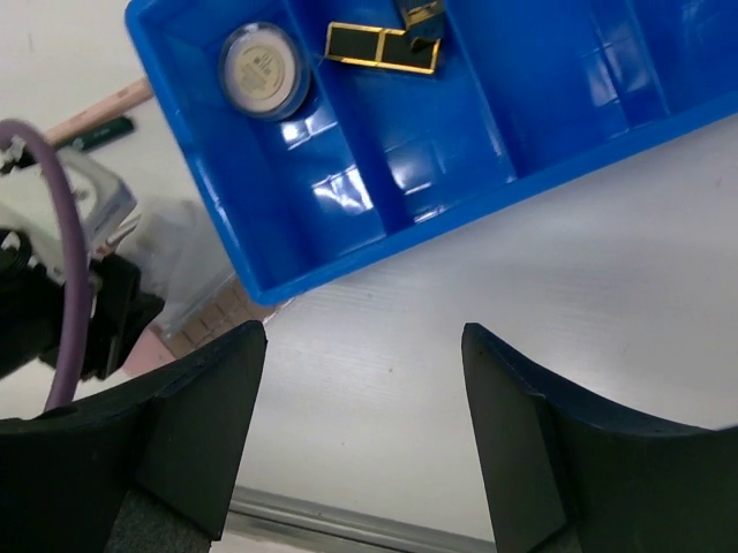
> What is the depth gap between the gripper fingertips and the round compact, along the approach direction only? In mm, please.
About 219 millimetres.
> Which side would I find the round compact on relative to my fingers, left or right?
Left.
